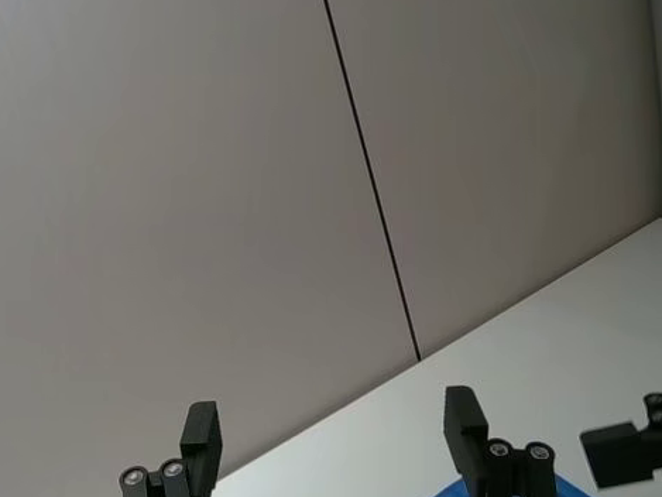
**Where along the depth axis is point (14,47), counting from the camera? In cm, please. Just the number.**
38

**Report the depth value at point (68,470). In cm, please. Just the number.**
46

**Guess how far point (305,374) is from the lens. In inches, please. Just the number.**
22

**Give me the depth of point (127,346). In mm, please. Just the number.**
464

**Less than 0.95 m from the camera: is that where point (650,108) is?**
Yes

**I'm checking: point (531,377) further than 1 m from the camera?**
No

